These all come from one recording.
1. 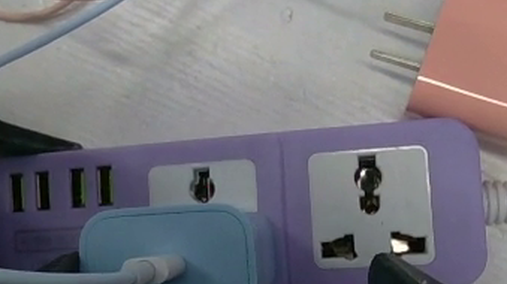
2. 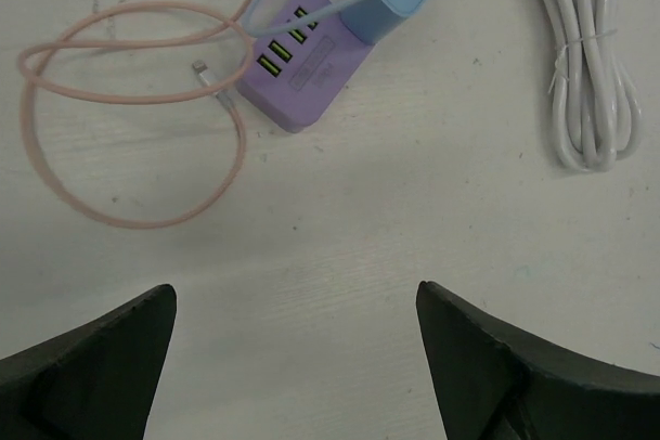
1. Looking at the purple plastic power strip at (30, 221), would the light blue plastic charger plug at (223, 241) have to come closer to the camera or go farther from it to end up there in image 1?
farther
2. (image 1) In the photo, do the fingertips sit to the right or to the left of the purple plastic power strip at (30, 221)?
right
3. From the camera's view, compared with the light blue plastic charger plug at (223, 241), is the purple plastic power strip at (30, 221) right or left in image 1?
left
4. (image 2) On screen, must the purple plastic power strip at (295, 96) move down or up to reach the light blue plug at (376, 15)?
up
